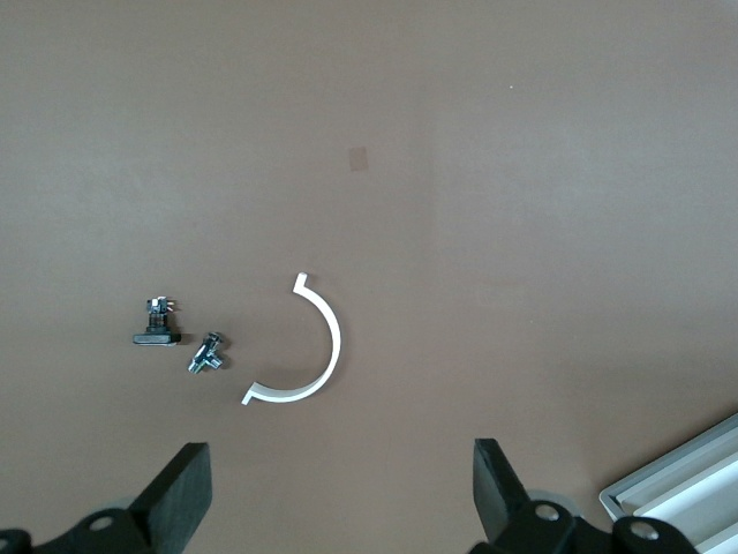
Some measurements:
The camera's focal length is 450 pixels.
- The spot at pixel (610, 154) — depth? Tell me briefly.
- Approximately 57.1 cm.
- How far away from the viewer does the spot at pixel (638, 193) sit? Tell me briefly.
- 57.5 cm or so.
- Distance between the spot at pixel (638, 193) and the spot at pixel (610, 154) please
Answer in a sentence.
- That's roughly 6.3 cm.
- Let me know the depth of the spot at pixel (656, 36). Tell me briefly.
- Roughly 55.4 cm from the viewpoint.
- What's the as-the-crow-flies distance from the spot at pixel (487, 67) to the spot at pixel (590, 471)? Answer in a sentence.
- I'd say 56.0 cm.
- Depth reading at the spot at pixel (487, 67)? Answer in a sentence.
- Its depth is about 56.5 cm.
